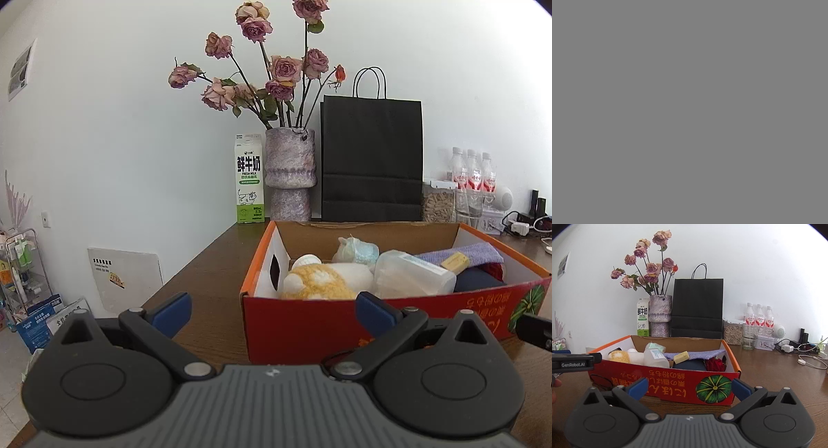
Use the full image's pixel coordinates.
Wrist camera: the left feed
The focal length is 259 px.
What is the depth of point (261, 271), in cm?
24.2
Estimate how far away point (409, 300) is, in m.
0.17
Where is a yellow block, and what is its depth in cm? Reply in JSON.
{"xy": [455, 261], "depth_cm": 23.8}
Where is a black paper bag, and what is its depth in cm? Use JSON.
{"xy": [370, 158], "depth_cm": 58.8}
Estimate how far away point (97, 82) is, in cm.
75.3
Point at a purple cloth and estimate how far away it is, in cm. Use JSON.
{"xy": [475, 251], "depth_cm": 25.6}
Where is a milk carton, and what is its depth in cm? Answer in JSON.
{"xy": [248, 178], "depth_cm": 66.6}
